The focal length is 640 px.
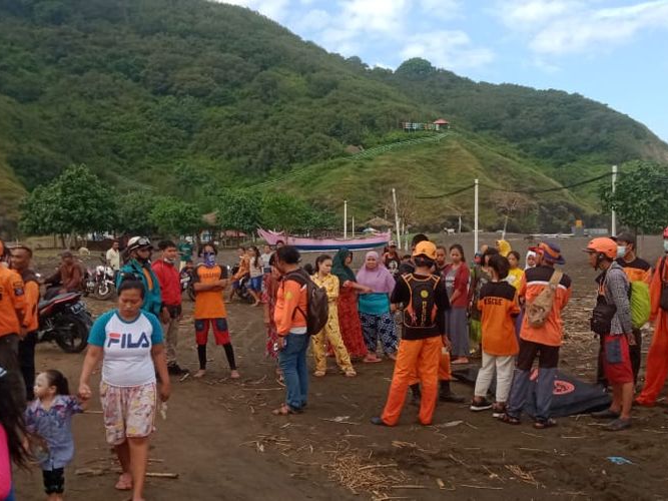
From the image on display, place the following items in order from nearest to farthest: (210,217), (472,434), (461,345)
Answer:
(472,434)
(461,345)
(210,217)

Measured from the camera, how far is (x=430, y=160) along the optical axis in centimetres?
7374

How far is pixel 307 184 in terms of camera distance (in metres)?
69.3

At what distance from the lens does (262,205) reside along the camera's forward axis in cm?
4671

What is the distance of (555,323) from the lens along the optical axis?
223 inches

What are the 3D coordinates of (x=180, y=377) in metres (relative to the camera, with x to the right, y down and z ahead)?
(-1.84, 1.52, 7.73)

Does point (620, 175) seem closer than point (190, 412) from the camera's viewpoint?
No

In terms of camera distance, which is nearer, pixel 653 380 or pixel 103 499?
pixel 103 499

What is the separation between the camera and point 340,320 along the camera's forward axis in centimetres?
852

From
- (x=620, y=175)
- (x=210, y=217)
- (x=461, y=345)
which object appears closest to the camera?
(x=461, y=345)

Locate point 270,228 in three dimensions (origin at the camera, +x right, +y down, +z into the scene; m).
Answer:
(-4.55, -1.56, 46.29)

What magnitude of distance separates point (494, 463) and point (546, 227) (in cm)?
6397

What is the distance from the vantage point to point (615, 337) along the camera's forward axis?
5.63 metres

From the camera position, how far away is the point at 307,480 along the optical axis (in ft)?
14.9

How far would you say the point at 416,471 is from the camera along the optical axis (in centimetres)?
470

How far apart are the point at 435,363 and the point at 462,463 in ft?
3.64

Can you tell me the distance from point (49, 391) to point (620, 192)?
644 inches

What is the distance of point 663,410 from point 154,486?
4770mm

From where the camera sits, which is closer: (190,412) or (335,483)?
(335,483)

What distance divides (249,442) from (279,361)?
1035 millimetres

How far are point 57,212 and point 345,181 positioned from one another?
3111 centimetres

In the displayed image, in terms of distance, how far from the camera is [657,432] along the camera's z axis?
5.50 metres

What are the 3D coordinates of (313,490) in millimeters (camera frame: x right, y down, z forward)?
(-136, 1640, 4372)
